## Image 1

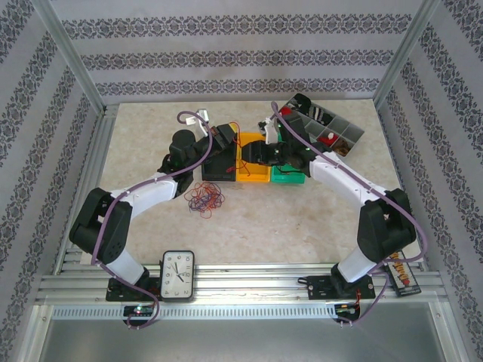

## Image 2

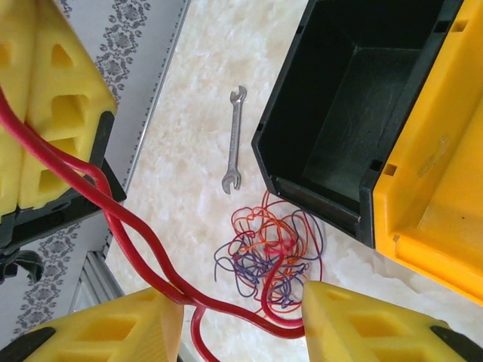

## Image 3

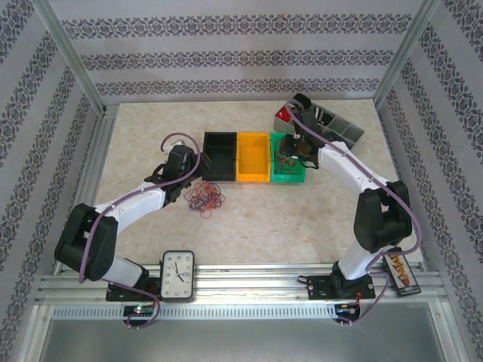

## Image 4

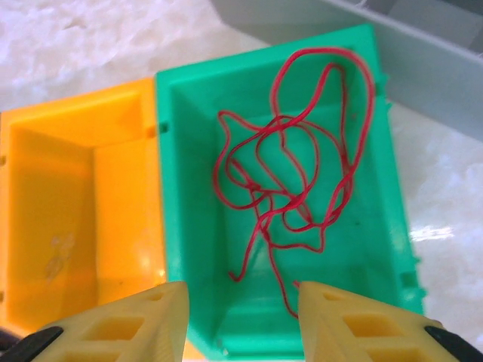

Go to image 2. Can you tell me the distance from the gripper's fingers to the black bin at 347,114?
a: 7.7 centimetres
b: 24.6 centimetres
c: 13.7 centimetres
b

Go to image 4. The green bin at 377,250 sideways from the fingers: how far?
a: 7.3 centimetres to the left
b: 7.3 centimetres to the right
b

